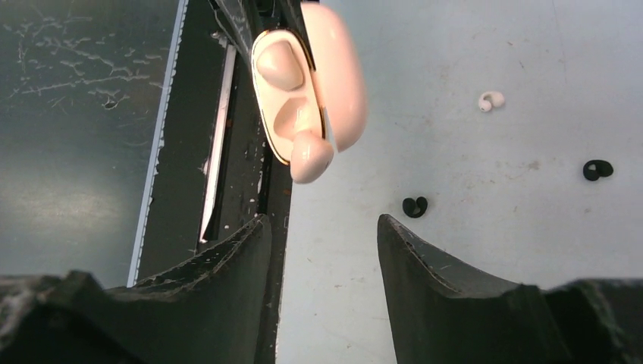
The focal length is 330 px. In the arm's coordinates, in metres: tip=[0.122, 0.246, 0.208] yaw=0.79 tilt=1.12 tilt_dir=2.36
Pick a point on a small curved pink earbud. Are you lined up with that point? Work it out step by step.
Small curved pink earbud: pixel (311, 158)
Spot straight below the gripper: (327, 243)
Gap right in the picture ≈ -0.002 m
Gap up in the picture ≈ 0.015 m
Picture right, in the arm's axes = (cos(yaw), sin(yaw)) = (cos(0.79), sin(0.79)) = (0.704, 0.710)
Picture up, in the arm's axes = (-sin(yaw), cos(yaw)) = (-0.710, 0.704)
Move = gap right · picture right + gap up · picture up = -0.002 · (0.704, 0.710) + 0.015 · (-0.710, 0.704) = (-0.012, 0.009) m
New position = tip + move = (0.122, 0.246) + (-0.012, 0.009) = (0.110, 0.255) m
Distance to move = √((-0.012)² + 0.009²) = 0.015 m
Lined up (within 0.02 m)? 0.015 < 0.02, so yes
